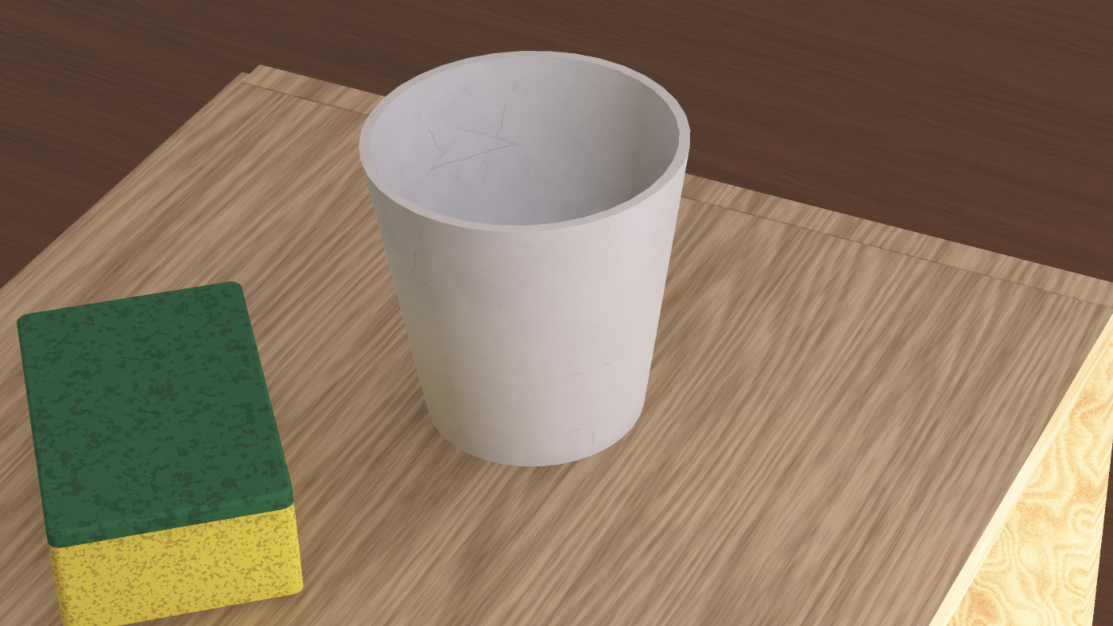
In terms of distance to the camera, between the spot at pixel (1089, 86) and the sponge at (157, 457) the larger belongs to the spot at pixel (1089, 86).
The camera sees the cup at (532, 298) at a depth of 0.75 m.
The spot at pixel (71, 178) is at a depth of 2.09 m.
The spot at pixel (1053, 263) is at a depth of 1.97 m.
